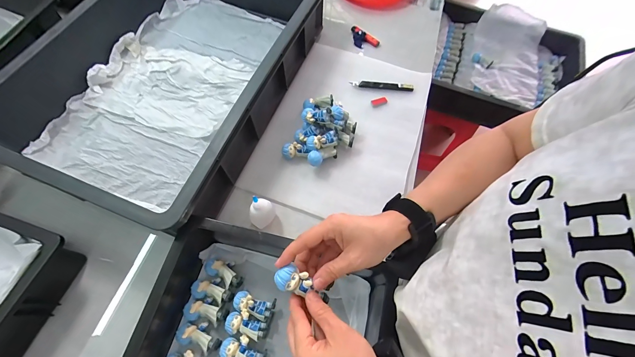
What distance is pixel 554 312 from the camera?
18.5cm

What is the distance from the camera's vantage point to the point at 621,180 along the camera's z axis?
0.566ft

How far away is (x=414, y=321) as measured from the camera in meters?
0.264

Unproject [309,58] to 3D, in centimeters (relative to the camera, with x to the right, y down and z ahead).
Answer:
(-1.7, -27.2, 63.5)

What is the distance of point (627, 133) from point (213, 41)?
71.5 centimetres

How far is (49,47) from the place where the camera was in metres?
0.499

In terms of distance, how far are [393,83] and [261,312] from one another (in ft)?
1.712

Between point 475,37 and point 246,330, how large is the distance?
106.0 centimetres

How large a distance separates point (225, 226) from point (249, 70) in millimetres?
380

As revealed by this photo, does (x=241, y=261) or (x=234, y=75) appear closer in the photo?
(x=241, y=261)

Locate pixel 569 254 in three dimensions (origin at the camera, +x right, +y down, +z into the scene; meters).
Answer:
(0.168, 0.050, 0.187)

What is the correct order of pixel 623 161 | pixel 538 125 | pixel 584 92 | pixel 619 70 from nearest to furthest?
pixel 623 161 → pixel 619 70 → pixel 584 92 → pixel 538 125

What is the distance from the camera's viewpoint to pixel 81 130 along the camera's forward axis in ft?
1.796

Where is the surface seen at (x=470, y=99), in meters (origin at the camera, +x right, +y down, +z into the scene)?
(0.453, -0.234, 0.831)

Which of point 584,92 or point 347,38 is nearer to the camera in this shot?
point 584,92

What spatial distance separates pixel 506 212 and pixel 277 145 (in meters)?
0.429

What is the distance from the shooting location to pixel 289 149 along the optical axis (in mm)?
524

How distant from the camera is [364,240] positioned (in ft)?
0.963

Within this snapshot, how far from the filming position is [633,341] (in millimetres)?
150

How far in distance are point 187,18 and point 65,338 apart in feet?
2.277

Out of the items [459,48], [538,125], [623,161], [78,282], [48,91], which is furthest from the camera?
[459,48]

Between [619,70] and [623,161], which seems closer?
[623,161]

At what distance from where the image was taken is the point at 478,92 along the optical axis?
0.825 m
